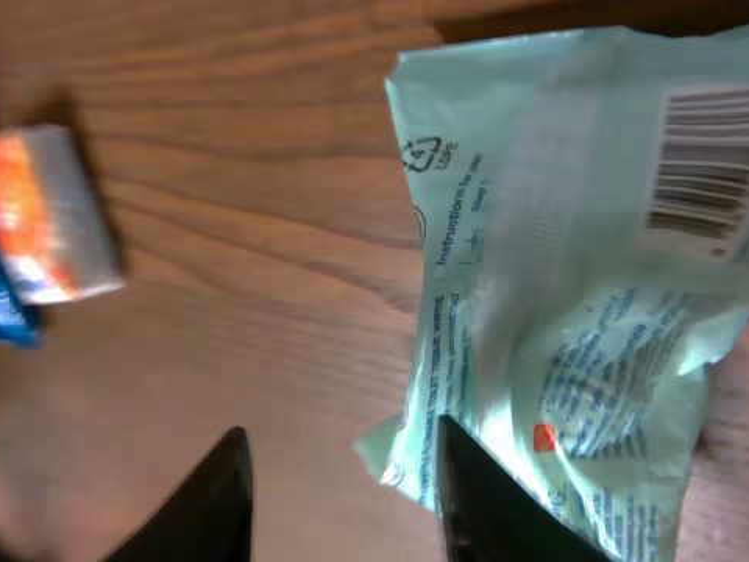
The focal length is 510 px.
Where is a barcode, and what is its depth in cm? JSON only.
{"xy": [724, 139], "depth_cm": 8.7}
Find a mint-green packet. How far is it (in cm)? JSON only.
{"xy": [617, 149], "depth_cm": 9.4}
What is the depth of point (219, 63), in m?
0.16
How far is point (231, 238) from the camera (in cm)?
18.4
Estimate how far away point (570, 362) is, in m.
0.10
